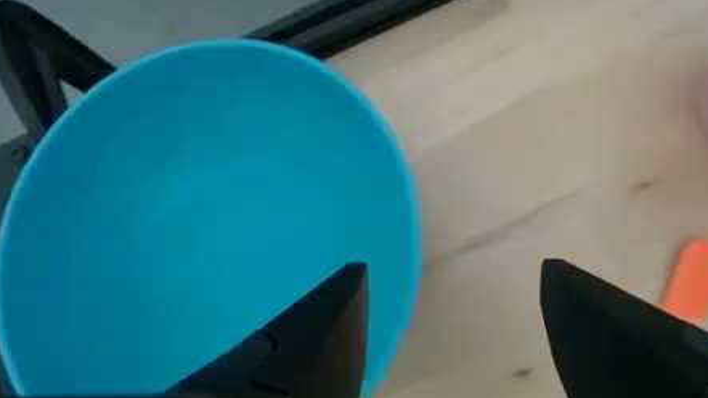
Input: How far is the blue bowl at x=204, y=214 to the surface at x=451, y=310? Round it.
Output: 0.12 m
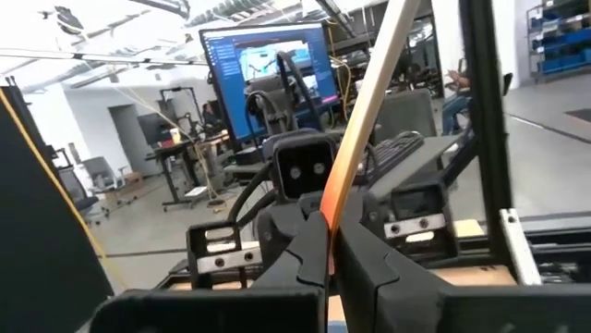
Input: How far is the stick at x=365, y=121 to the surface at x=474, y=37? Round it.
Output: 0.47 m
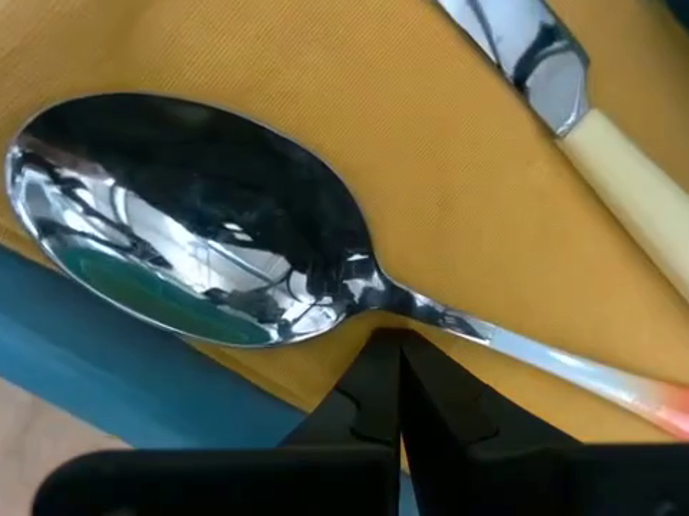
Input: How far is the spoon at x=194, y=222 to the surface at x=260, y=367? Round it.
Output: 0.03 m
